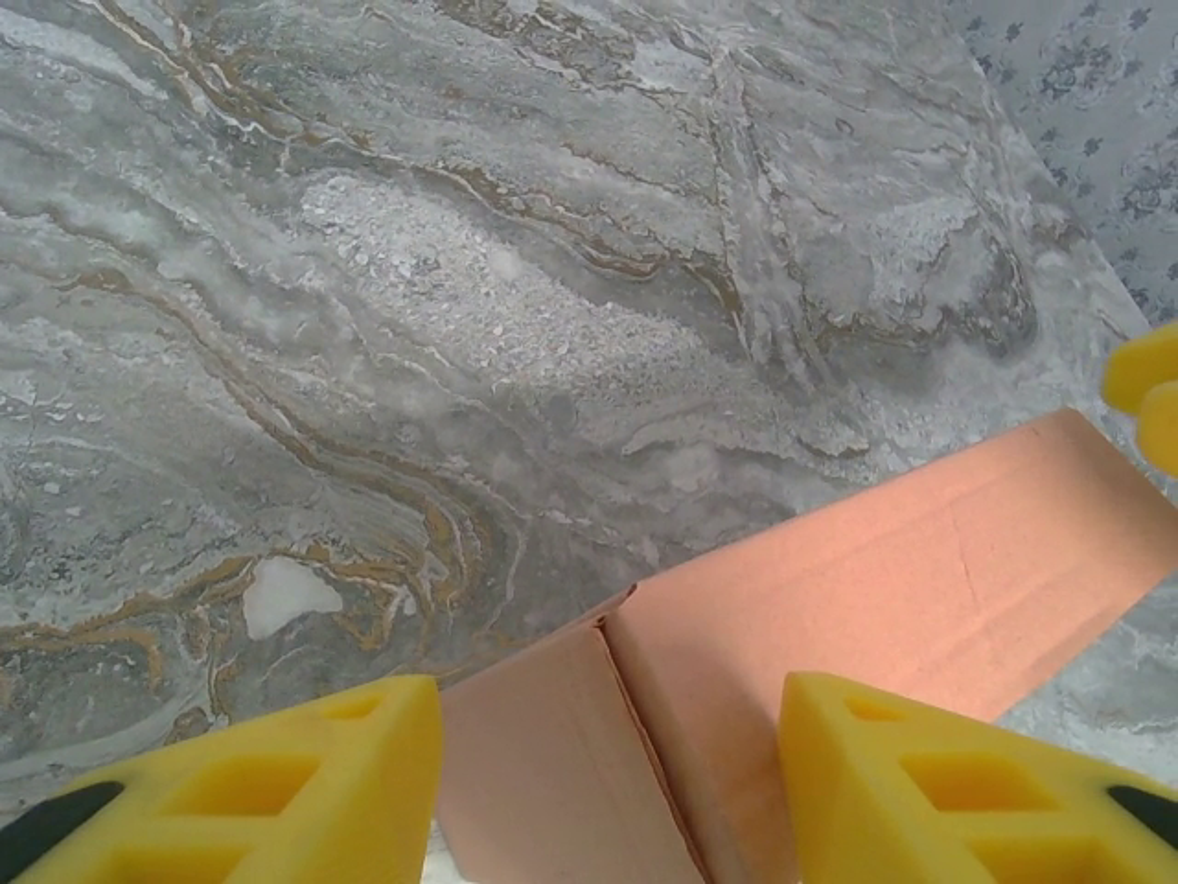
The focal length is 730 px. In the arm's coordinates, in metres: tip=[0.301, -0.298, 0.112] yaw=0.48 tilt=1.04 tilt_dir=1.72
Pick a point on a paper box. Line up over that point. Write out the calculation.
Paper box: at (612, 756)
Spot straight below the gripper: (605, 715)
Offset right in the image ≈ 0.004 m
Offset up in the image ≈ -0.005 m
Image right, in the arm's axes = (cos(yaw), sin(yaw)) = (cos(0.48), sin(0.48)) = (0.887, 0.462)
Image up, in the arm's axes = (-sin(yaw), cos(yaw)) = (-0.462, 0.887)
Move = offset right · image right + offset up · image up = 0.004 · (0.887, 0.462) + (-0.005) · (-0.462, 0.887) = (0.006, -0.003) m
Target = tip + move = (0.301, -0.298) + (0.006, -0.003) = (0.307, -0.301) m
Distance to move = √(0.006² + (-0.003)²) = 0.007 m
Lined up to begin with (within 0.02 m)? 0.007 < 0.02, so yes
